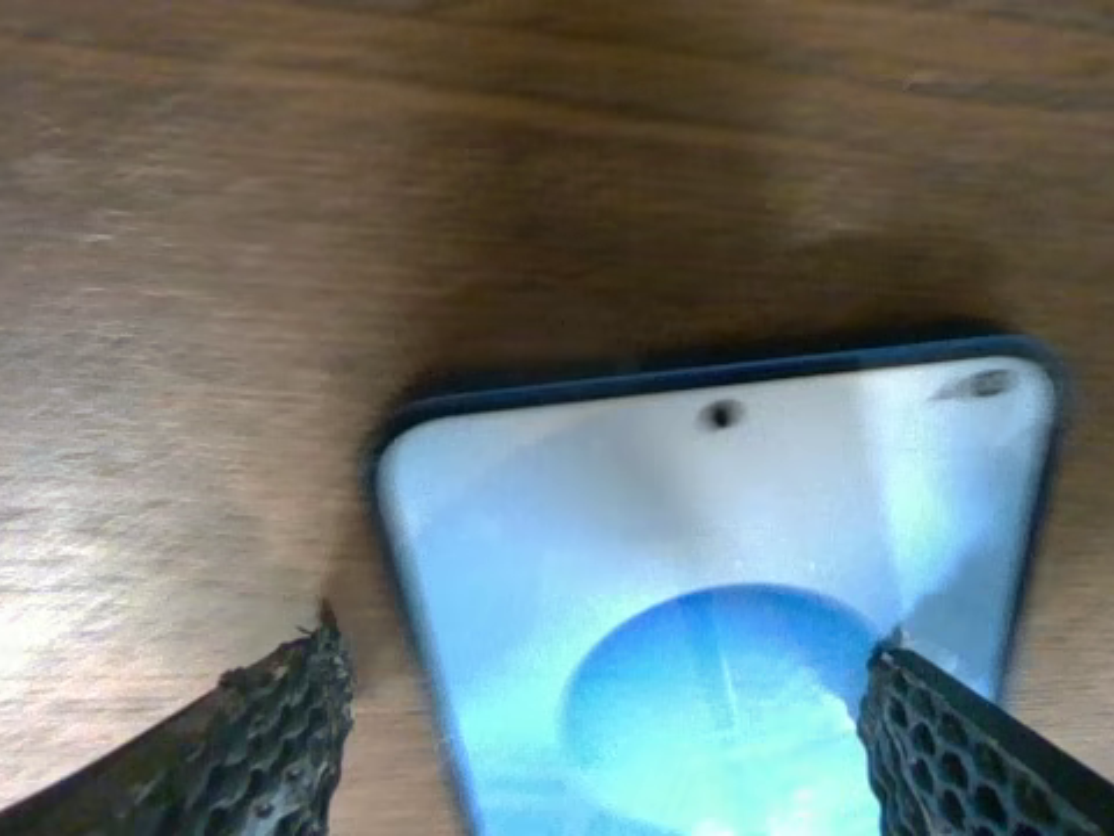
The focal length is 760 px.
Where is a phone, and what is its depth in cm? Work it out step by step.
Position in the image: (671, 530)
Edge pixels: (416, 636), (1023, 574)
Apparent size = √((1023 − 416)² + (636 − 574)²) = 610 px
Actual size ≈ 8.2 cm
Depth = focal length × actual size ÷ apparent size = 760 × 8.2 ÷ 610 = 10.2 cm
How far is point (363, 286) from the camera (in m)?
0.08
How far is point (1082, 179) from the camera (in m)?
0.08
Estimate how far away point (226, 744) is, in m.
0.08
